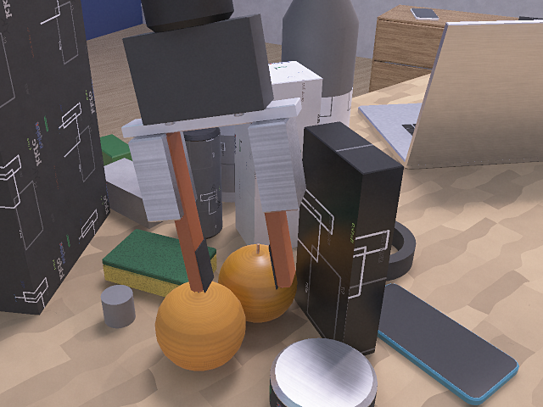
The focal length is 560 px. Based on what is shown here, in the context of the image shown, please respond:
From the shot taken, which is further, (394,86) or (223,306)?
(394,86)

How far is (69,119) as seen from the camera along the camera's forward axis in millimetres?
579

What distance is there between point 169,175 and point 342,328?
10.65 inches

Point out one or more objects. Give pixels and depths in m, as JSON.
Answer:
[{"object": "phone", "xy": [443, 347], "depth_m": 0.512}, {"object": "cylinder", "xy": [118, 306], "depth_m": 0.520}, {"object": "sponge", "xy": [148, 263], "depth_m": 0.578}, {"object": "box", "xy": [345, 233], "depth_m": 0.447}]

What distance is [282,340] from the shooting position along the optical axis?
526 millimetres

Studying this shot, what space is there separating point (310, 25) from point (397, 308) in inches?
12.34

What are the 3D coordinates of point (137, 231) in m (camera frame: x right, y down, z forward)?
(-0.150, 0.032, 0.628)

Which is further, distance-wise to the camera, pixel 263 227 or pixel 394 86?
pixel 394 86

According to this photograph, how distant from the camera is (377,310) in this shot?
487mm

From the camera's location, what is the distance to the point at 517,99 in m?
0.782

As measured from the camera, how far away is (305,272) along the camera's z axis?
53.5cm

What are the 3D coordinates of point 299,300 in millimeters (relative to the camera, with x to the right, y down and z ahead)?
(27, 97, 564)

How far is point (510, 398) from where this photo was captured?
0.474 meters

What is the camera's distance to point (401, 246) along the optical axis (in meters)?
0.645

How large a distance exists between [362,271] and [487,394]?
0.147 meters

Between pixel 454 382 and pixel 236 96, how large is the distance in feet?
1.134

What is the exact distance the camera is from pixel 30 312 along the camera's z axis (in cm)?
54.4
